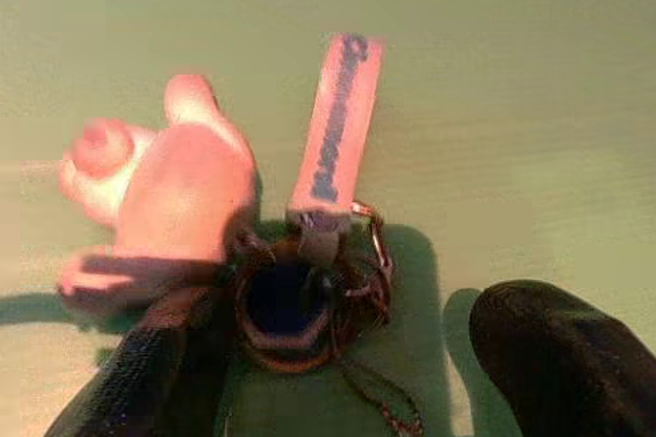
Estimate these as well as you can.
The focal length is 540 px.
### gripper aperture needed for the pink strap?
12 mm

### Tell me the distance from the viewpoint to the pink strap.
118 mm

